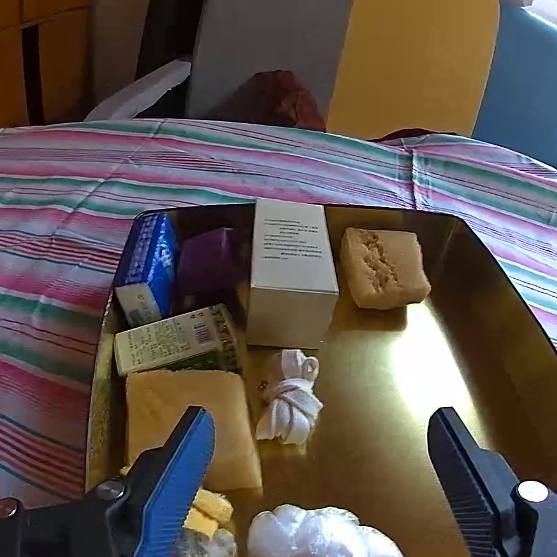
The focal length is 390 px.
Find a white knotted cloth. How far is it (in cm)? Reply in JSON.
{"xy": [293, 404], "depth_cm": 20.3}
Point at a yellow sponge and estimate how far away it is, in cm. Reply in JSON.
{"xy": [220, 403], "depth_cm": 18.8}
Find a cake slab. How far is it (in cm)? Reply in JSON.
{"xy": [383, 267], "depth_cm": 28.7}
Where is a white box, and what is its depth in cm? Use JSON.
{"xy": [292, 270], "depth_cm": 23.0}
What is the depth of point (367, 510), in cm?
19.8
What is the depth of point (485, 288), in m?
0.300
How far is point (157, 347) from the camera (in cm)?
20.8
